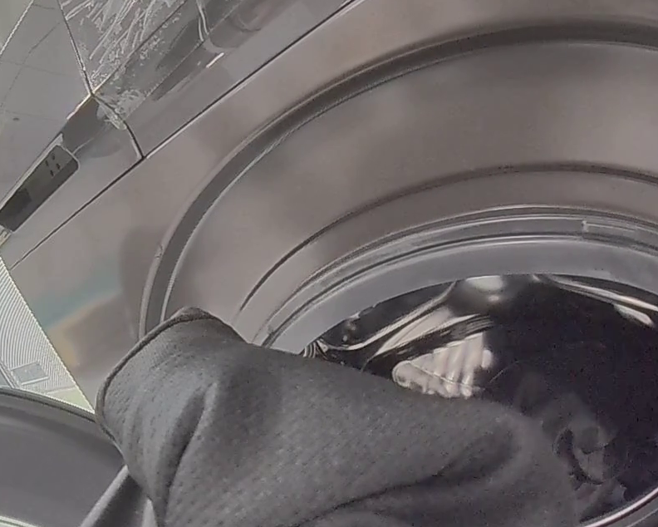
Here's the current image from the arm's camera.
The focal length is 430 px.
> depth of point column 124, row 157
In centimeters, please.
approx. 20 centimeters
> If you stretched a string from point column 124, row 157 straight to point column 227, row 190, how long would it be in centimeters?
approx. 6 centimeters
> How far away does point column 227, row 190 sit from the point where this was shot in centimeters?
approx. 20 centimeters
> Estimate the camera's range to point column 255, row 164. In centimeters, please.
approx. 19 centimeters
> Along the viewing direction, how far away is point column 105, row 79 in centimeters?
approx. 18 centimeters
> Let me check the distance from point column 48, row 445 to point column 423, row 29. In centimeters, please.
approx. 30 centimeters
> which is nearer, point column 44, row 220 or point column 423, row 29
point column 423, row 29
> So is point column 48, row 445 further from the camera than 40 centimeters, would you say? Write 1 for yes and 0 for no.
0
